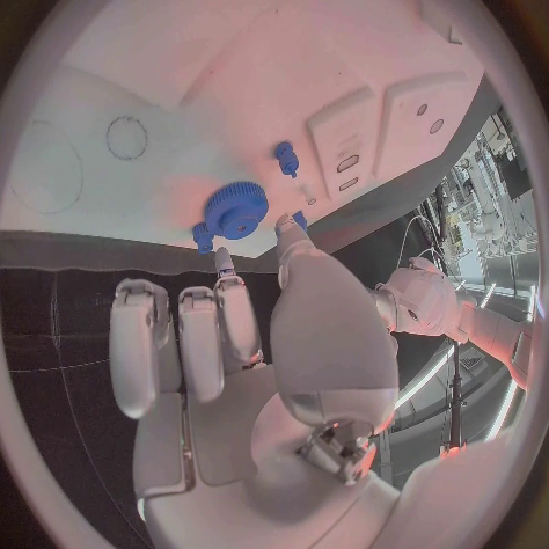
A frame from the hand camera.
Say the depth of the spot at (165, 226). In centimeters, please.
12
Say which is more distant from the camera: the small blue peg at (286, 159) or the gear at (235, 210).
gear
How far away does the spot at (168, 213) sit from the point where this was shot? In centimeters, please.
11
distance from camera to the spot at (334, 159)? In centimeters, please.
12
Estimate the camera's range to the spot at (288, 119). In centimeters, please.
8
